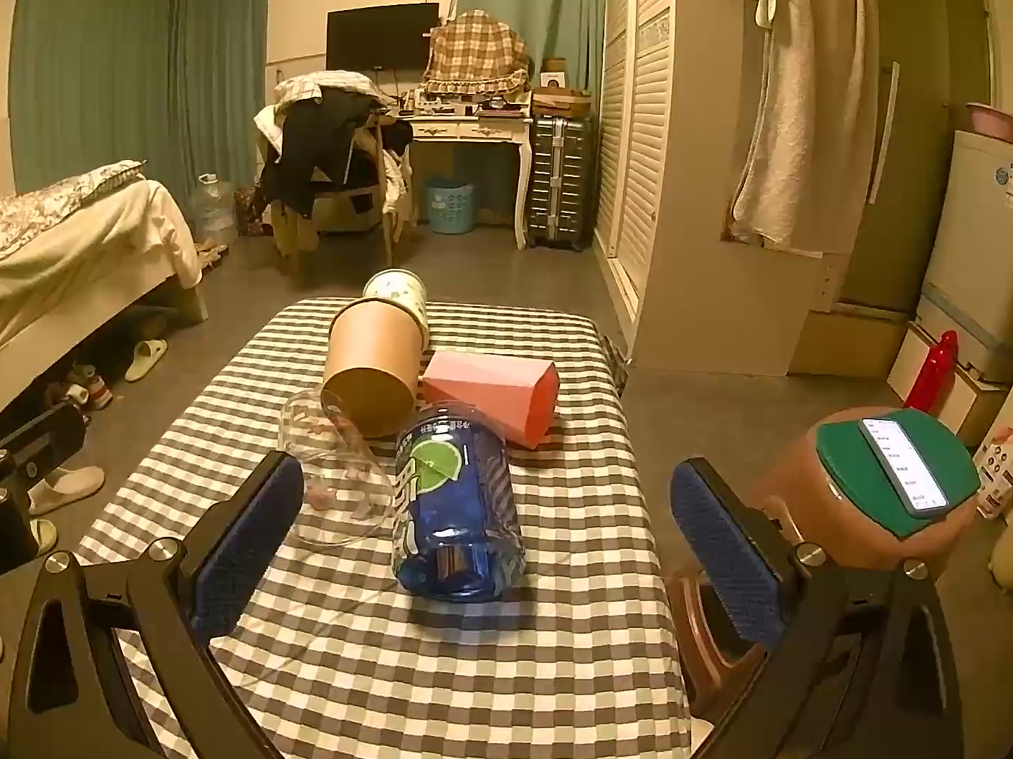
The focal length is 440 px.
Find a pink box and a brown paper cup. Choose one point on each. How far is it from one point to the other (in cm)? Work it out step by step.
Pink box: pixel (510, 390), depth ≈ 30.5 cm
Brown paper cup: pixel (375, 337), depth ≈ 32.8 cm
Gap in the image plane ≈ 10.7 cm
Depth gap = 32.8 - 30.5 = 2.3 cm
Total distance = √(gap in the image plane² + depth gap²) = √(10.7² + 2.3²) = 10.9 cm
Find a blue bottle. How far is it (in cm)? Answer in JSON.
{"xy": [459, 548], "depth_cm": 18.5}
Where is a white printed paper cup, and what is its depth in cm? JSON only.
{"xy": [399, 286], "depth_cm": 44.1}
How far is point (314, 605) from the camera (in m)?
0.199
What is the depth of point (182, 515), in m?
0.235
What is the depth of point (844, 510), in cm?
30.2
